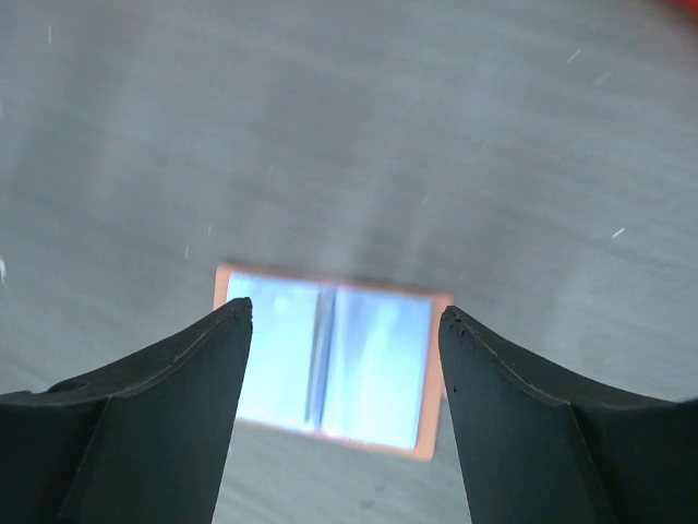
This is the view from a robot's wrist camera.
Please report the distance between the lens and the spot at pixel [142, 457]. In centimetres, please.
7.3
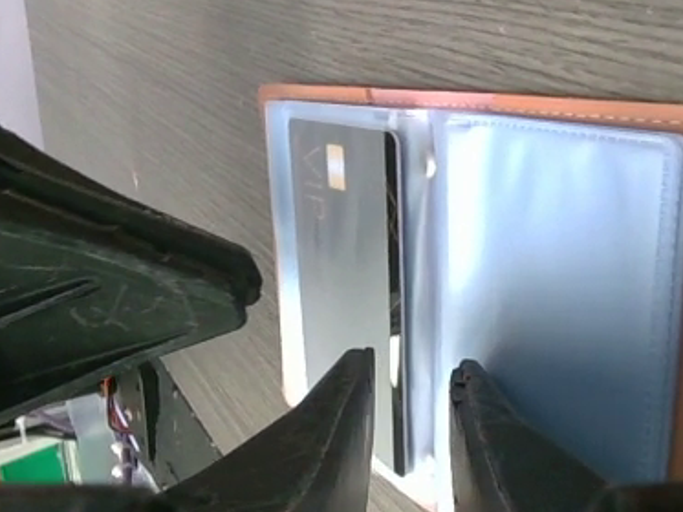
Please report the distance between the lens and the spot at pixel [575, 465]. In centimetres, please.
8.4
